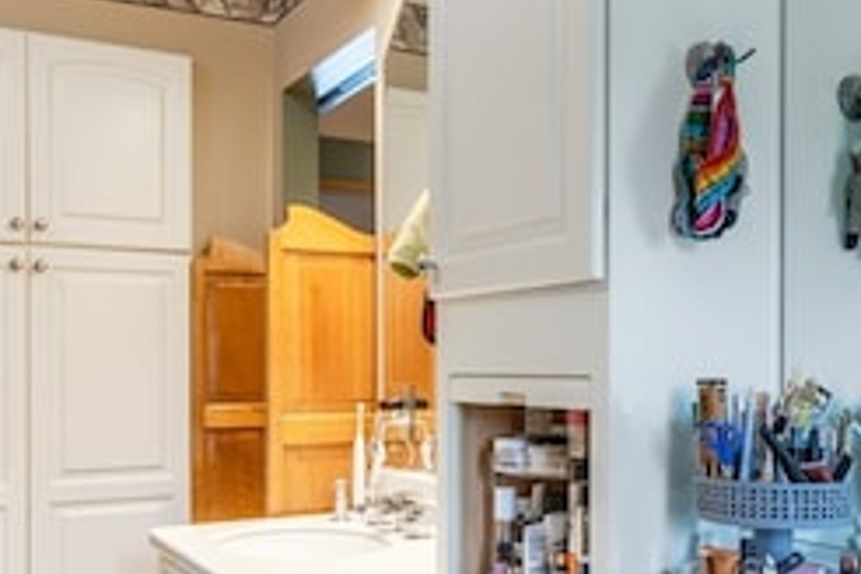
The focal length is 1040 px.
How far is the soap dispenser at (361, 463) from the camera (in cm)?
251.2
